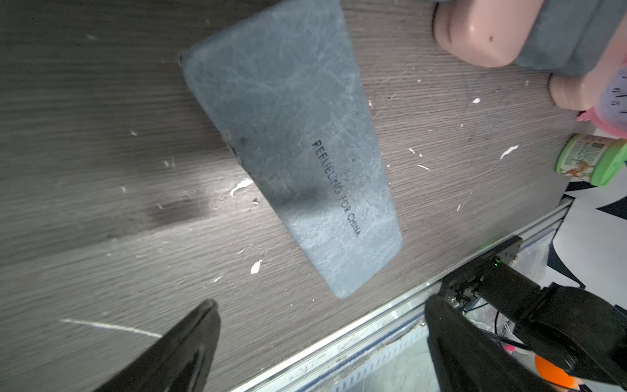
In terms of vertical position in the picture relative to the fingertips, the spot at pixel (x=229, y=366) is further down.
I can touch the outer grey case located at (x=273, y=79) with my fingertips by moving 0.017 meters left, 0.085 meters up and 0.027 meters forward.
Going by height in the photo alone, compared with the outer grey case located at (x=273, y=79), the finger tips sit lower.
